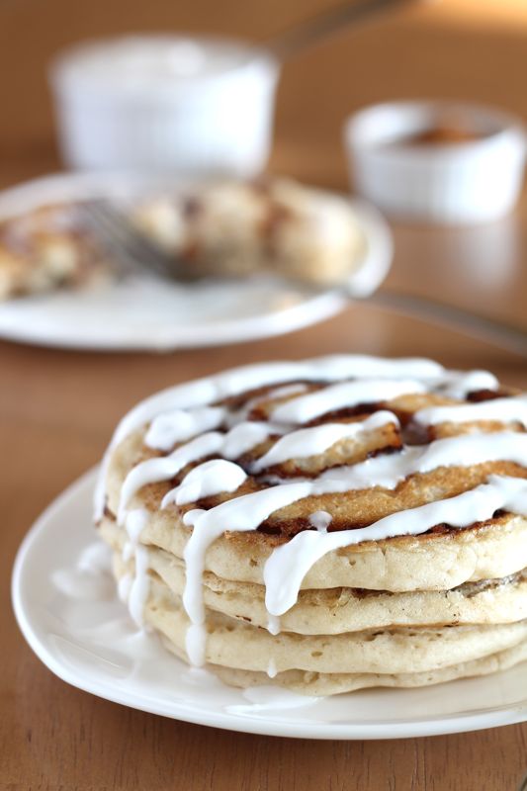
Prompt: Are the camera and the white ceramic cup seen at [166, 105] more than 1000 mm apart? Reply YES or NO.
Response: NO.

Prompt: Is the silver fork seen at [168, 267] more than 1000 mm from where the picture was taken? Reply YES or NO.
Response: NO.

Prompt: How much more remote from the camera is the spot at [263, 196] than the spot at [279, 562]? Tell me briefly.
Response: Looks like 250 mm.

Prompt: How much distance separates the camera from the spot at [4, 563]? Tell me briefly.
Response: 421 mm, roughly.

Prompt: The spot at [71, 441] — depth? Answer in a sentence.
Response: It's roughly 473 mm from the lens.

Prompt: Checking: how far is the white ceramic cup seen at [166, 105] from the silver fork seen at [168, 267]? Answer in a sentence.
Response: That's roughly 107 mm.

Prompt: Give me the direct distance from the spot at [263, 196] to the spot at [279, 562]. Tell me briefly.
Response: Straight line: 273 mm.

